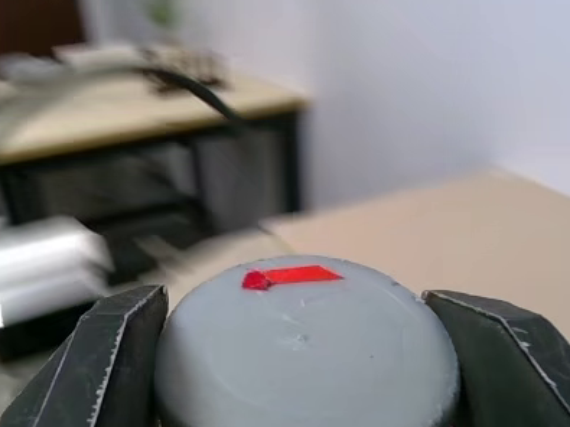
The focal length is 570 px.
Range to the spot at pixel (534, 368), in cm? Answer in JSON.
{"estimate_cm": 7.0}
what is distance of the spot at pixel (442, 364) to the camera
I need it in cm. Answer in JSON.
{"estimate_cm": 8.5}
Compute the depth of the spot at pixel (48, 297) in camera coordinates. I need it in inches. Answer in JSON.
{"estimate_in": 7.2}
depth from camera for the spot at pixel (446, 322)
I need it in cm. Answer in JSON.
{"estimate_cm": 9.6}
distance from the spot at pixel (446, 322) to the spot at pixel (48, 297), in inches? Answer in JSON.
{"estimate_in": 5.4}
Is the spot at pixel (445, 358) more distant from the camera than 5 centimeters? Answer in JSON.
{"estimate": true}
